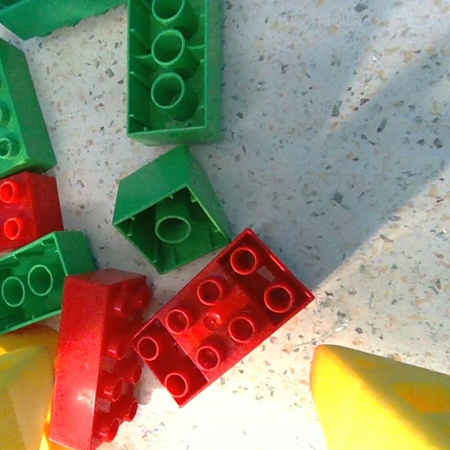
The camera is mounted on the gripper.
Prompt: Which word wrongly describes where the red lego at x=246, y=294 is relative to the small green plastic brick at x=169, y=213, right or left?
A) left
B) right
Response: A

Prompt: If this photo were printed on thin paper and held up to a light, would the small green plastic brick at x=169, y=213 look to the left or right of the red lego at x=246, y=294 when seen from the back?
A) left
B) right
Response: B

